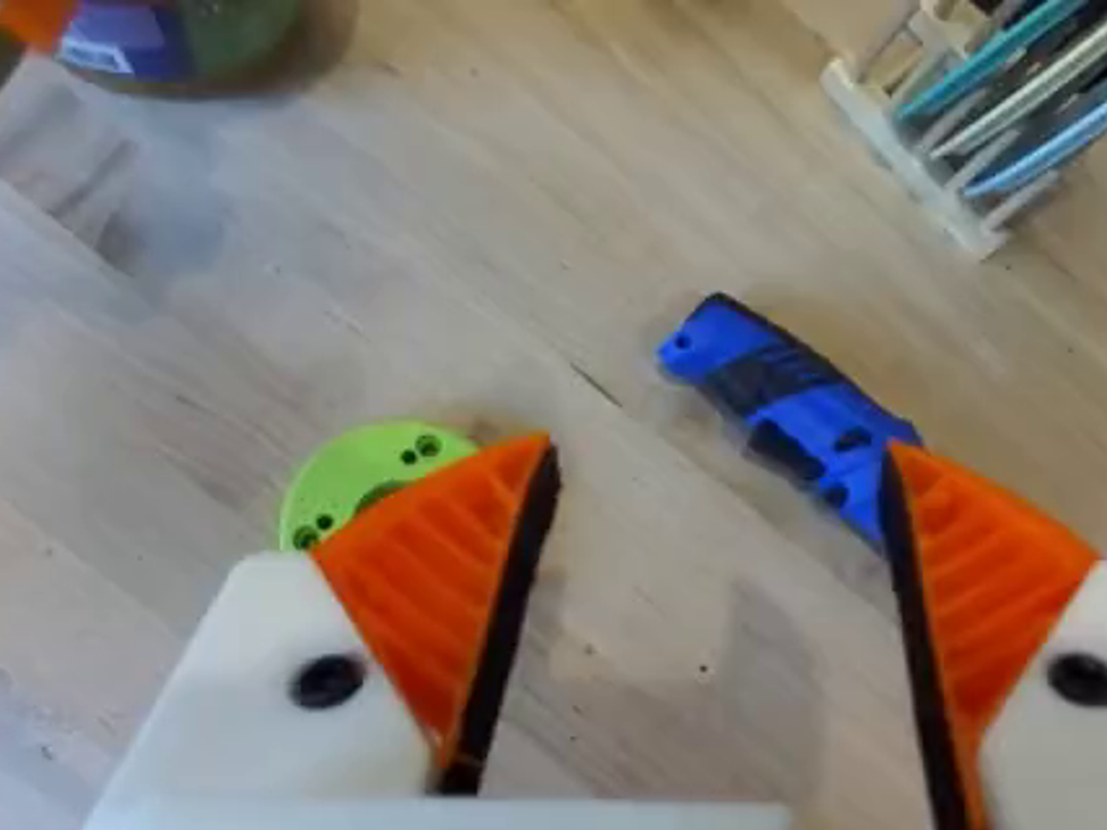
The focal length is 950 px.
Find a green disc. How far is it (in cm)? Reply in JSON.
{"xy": [382, 455], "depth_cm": 37.4}
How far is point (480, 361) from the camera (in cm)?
41.2
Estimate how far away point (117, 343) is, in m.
0.378
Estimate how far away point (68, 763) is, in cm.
34.1
